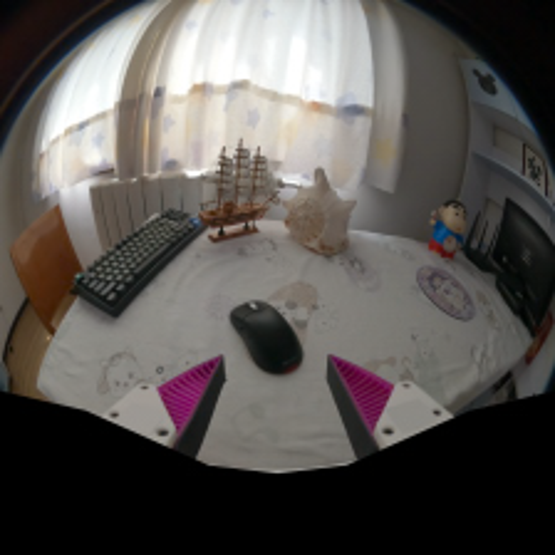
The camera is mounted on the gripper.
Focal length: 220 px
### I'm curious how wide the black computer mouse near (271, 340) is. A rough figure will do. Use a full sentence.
Side to side, the width of the black computer mouse near (271, 340) is about 6 cm.

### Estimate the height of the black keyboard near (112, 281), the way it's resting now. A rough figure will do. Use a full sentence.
In this pose, the height of the black keyboard near (112, 281) is 4 cm.

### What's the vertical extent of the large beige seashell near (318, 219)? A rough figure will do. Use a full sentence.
In this pose, the height of the large beige seashell near (318, 219) is 15 cm.

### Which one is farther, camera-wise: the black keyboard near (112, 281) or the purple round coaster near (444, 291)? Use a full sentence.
When the black keyboard near (112, 281) and the purple round coaster near (444, 291) are compared by camera distance, the farther is the purple round coaster.

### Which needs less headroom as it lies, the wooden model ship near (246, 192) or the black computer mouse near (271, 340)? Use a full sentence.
The one that's less tall is the black computer mouse.

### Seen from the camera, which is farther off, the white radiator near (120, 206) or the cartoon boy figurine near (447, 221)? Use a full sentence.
In terms of distance to the camera, between the white radiator near (120, 206) and the cartoon boy figurine near (447, 221) the larger belongs to the white radiator.

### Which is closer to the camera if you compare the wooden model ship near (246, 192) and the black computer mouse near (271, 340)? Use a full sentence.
Between the wooden model ship near (246, 192) and the black computer mouse near (271, 340), the one that comes first in depth is the black computer mouse.

